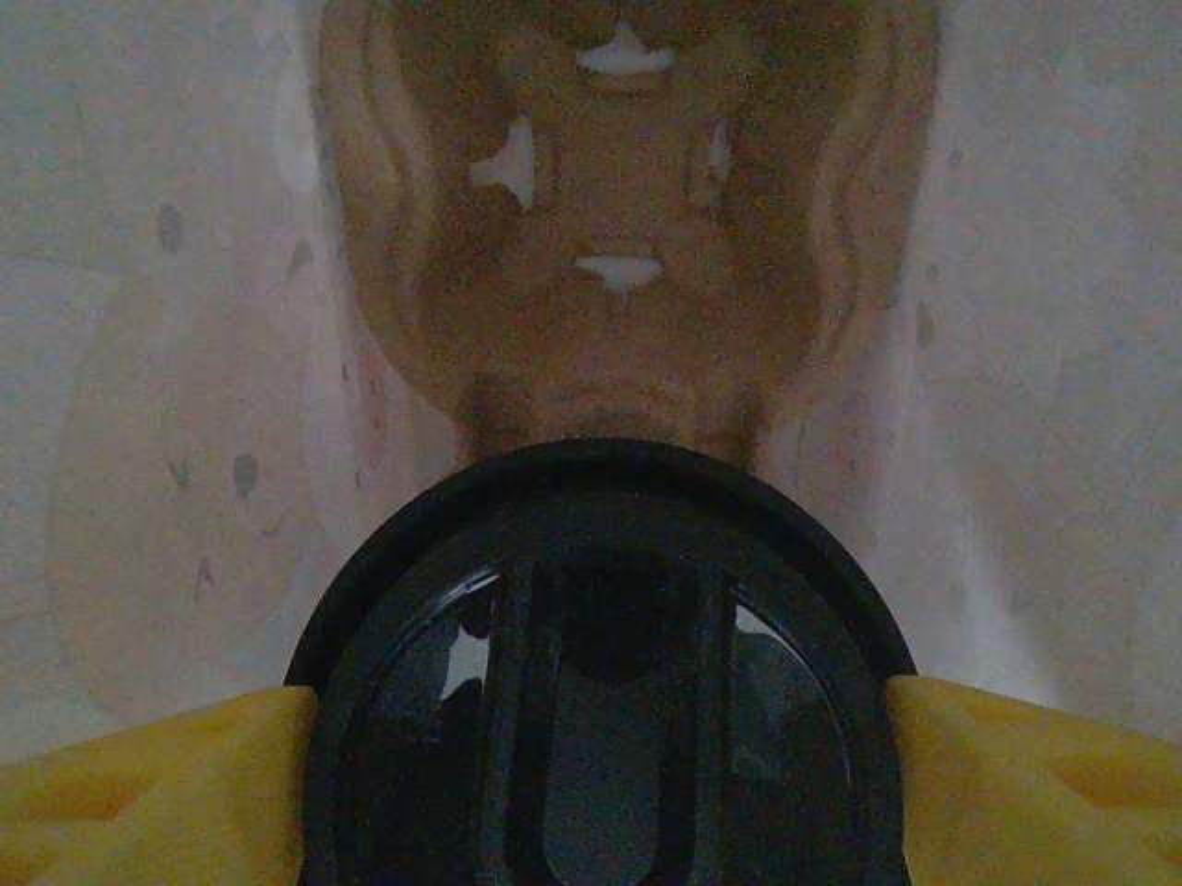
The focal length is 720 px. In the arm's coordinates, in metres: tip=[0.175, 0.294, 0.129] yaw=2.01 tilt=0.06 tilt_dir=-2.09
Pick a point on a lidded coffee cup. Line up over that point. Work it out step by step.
Lidded coffee cup: at (601, 646)
Spot straight below the gripper: (601, 716)
Gap right in the image ≈ 0.000 m
Gap up in the image ≈ 0.012 m
Image right, in the arm's axes = (cos(yaw), sin(yaw)) = (cos(2.01), sin(2.01)) = (-0.425, 0.905)
Image up, in the arm's axes = (-sin(yaw), cos(yaw)) = (-0.905, -0.425)
Move = gap right × image right + gap up × image up = 0.000 × (-0.425, 0.905) + 0.012 × (-0.905, -0.425) = (-0.011, -0.005) m
New position = tip + move = (0.175, 0.294) + (-0.011, -0.005) = (0.164, 0.289) m
Length of the move = √((-0.011)² + (-0.005)²) = 0.012 m
Lined up before moving (within 0.02 m)? 0.012 < 0.02, so yes
